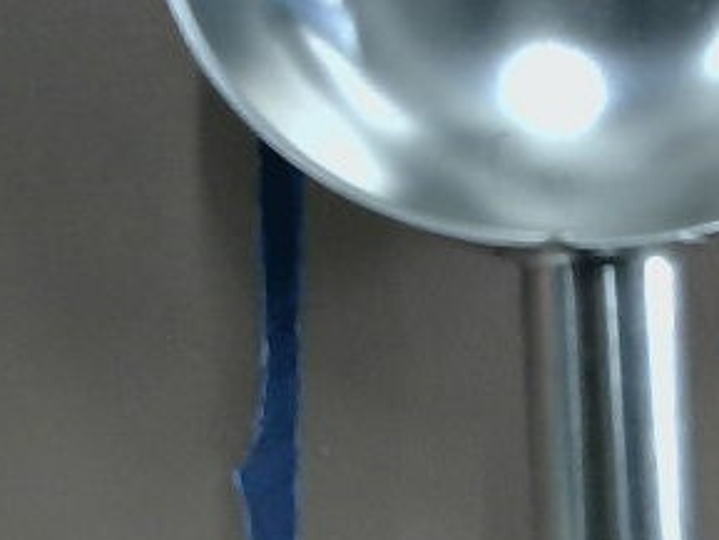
<question>Is it more than 0.085 meters from the camera to the point at (337, 379)?</question>
<answer>yes</answer>
<question>Is the camera more than 0.081 meters away from the point at (389, 513)?</question>
<answer>yes</answer>
<question>Guess how far the point at (371, 419) is from the lens. Give it in meters. Roughly is fine.</question>
<answer>0.18</answer>
<question>How far from the camera would you say the point at (108, 115) is? Give it in meters. Roughly is fine.</question>
<answer>0.18</answer>
<question>From where this photo was taken, how far away is the point at (476, 347)? Give it in meters. Roughly is fine.</question>
<answer>0.17</answer>
<question>Less than 0.1 meters from the camera: is that where the point at (419, 459) is?</question>
<answer>no</answer>
<question>Would the point at (21, 364) be more than 0.3 meters from the camera in this shot?</question>
<answer>no</answer>
